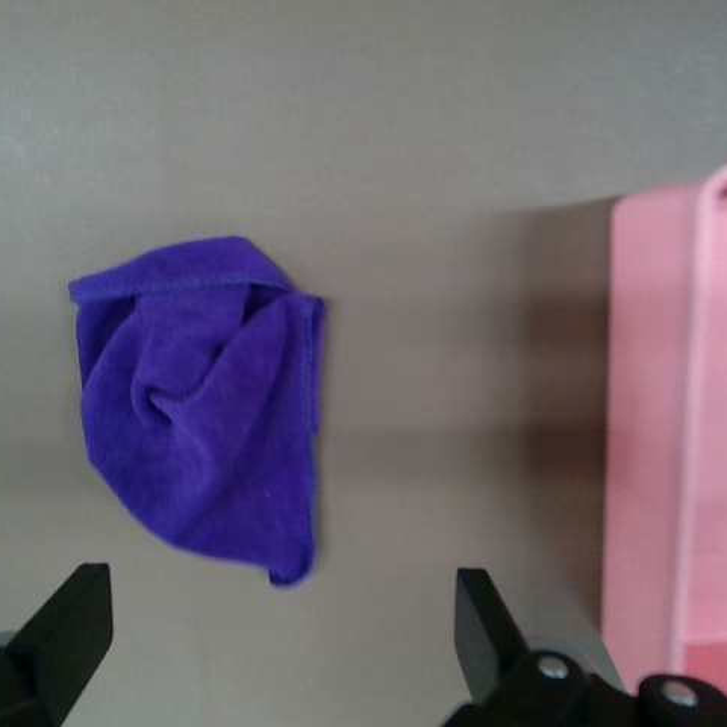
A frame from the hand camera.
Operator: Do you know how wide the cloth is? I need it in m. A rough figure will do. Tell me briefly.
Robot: It's about 0.14 m across.
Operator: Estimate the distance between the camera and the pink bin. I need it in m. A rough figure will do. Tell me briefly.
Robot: I'd estimate 0.38 m.
